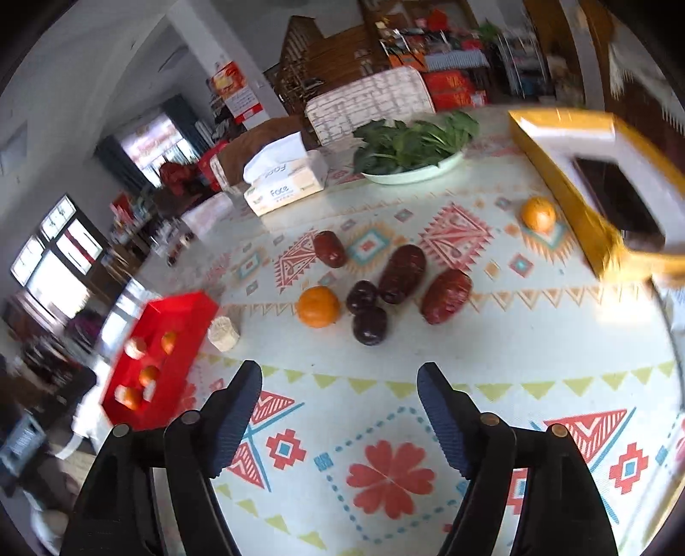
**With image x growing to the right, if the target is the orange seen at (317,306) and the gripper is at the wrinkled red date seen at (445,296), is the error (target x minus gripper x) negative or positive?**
negative

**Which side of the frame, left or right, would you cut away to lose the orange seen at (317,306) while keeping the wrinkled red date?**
left

